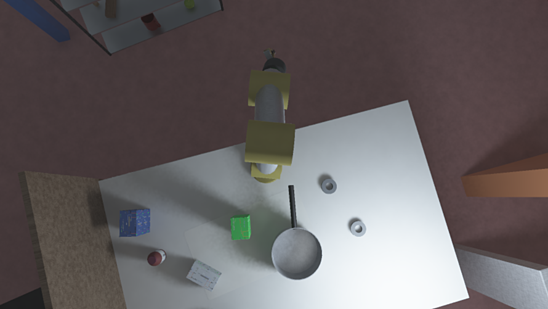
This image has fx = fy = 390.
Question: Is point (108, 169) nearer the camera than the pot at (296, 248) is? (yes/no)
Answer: no

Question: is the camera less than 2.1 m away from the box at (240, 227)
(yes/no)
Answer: yes

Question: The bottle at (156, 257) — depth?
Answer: 1.49 m

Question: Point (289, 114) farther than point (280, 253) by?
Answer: 0.93 m

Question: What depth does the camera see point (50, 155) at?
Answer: 2.46 m

